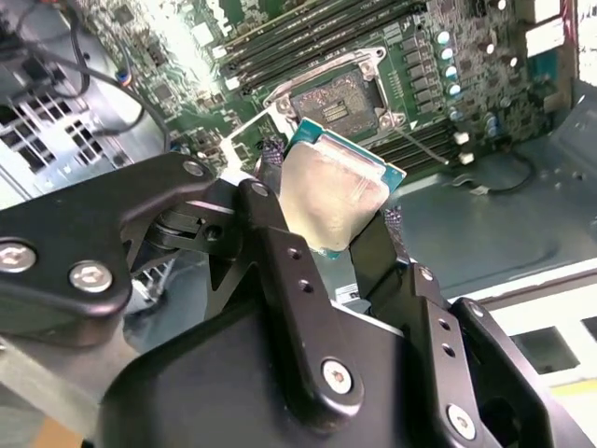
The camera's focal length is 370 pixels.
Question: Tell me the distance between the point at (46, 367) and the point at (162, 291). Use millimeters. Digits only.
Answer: 339

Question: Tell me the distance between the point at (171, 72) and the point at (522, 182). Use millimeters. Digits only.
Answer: 284

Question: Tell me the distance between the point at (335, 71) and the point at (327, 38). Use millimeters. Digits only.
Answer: 24

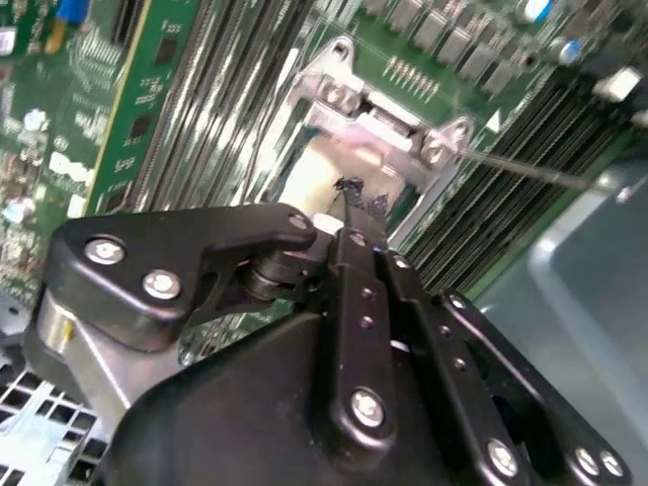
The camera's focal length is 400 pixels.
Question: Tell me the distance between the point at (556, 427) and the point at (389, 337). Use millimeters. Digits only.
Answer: 42

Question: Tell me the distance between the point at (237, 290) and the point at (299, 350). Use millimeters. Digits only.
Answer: 37

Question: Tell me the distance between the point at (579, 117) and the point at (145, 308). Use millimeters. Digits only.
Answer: 165

